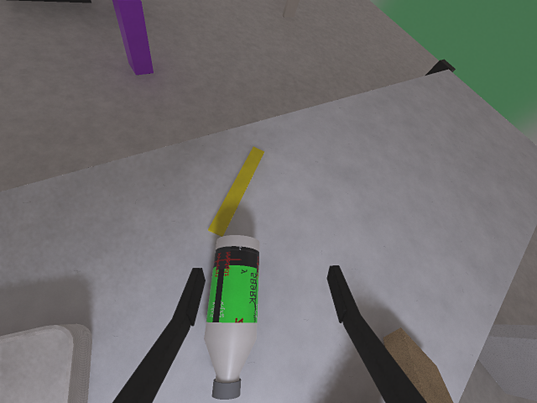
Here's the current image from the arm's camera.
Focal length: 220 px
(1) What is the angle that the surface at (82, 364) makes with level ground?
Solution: around 90 degrees
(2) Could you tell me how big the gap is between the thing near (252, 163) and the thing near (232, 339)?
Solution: around 1.6 centimeters
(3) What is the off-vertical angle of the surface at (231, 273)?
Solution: around 71 degrees
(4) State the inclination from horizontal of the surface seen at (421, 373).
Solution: around 39 degrees
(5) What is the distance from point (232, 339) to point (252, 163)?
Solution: around 28.9 centimeters
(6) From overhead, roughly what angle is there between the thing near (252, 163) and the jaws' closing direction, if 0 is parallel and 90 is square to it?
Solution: around 69 degrees
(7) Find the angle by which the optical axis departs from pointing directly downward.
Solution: around 32 degrees
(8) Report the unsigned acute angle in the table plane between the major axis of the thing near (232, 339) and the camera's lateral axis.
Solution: around 89 degrees
